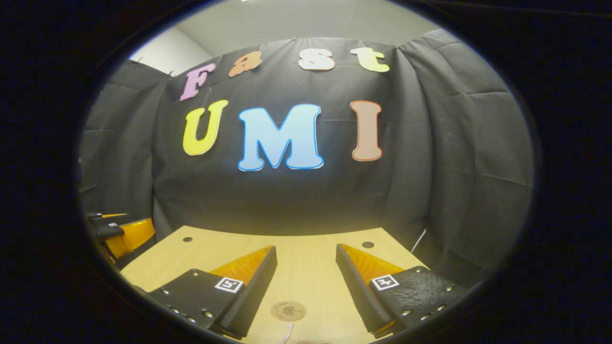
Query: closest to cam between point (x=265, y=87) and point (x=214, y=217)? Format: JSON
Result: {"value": "point (x=265, y=87)"}
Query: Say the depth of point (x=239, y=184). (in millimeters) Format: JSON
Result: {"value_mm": 613}
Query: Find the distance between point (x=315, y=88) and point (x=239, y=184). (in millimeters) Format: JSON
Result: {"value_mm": 565}
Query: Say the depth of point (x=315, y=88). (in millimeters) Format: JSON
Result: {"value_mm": 555}
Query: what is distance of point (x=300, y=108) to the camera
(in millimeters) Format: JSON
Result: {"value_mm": 562}
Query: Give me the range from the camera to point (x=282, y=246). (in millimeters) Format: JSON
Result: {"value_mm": 595}
